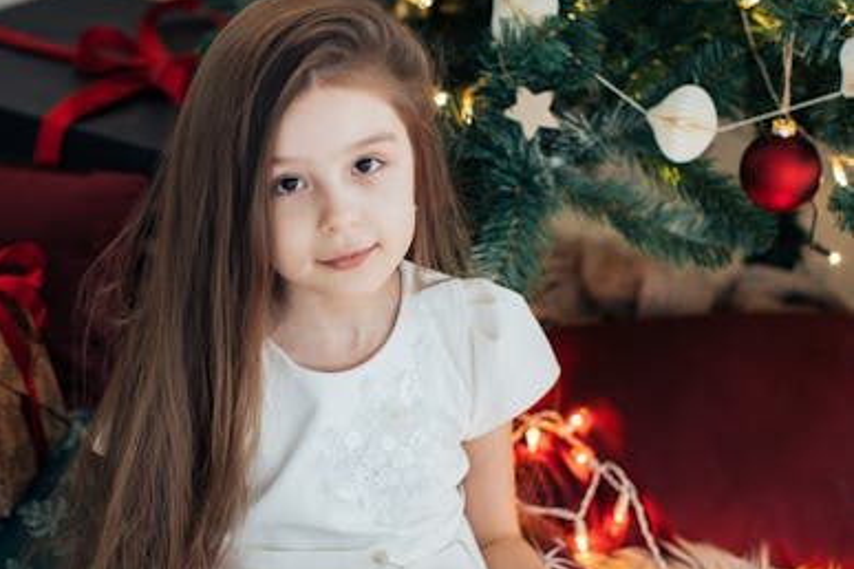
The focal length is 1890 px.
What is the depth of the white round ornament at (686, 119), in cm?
140.1
